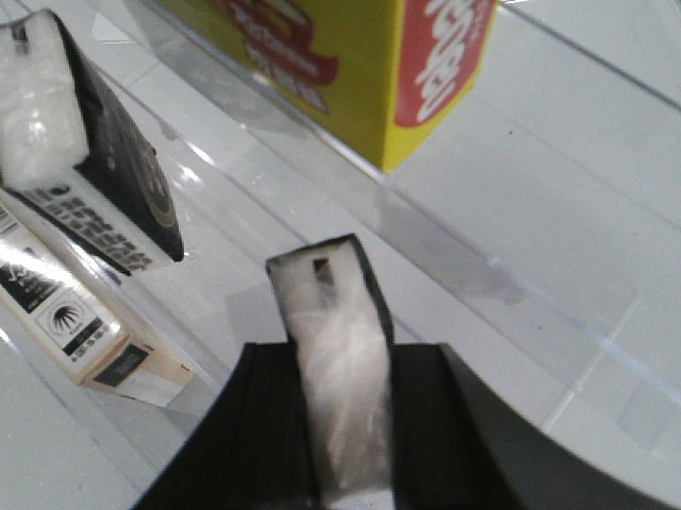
(1) How far away does pixel x=171, y=276 sit from the point where this was shot?
[1] 17 cm
[2] 27 cm
[3] 10 cm
[4] 6 cm
Solution: [2]
(2) How far away does pixel x=25, y=256 sit from the point where this was shot?
[1] 19 cm
[2] 11 cm
Solution: [1]
(3) How far away does pixel x=512, y=47 sit from the point where this was shot?
[1] 50 cm
[2] 33 cm
Solution: [2]
(4) How far away does pixel x=525, y=164 sit from the point where this was shot?
[1] 30 cm
[2] 18 cm
[3] 82 cm
[4] 50 cm
Solution: [1]
(5) How far away does pixel x=219, y=342 sit from the point where this was shot?
[1] 26 cm
[2] 41 cm
Solution: [1]
(6) How far away does pixel x=341, y=82 sit from the point where this was shot?
[1] 109 cm
[2] 24 cm
[3] 51 cm
[4] 11 cm
Solution: [4]
(7) How far into the scene is pixel x=562, y=119, counting from the camera?
[1] 31 cm
[2] 9 cm
[3] 16 cm
Solution: [1]
